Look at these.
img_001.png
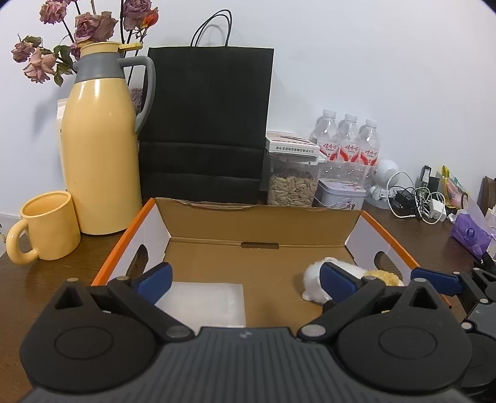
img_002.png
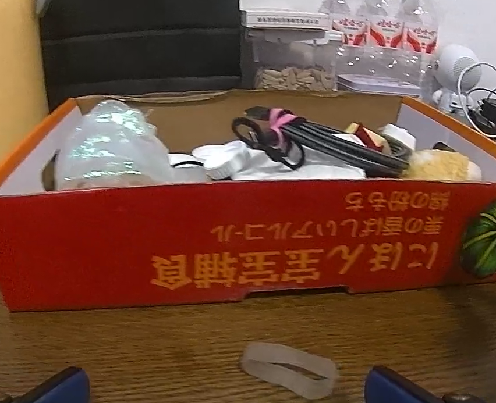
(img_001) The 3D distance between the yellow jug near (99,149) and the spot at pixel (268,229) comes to 28.3cm.
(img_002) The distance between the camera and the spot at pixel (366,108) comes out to 42.1cm.
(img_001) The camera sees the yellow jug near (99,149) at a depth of 28.3cm.
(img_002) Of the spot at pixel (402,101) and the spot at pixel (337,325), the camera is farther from the spot at pixel (402,101).
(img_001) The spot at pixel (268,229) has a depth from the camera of 34.6cm.
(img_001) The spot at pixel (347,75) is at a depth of 48.5cm.
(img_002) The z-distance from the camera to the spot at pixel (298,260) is 21.6cm.
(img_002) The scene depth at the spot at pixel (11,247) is 19.0cm.
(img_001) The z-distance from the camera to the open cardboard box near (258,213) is 33.4cm.
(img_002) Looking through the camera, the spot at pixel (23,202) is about 18.0cm away.
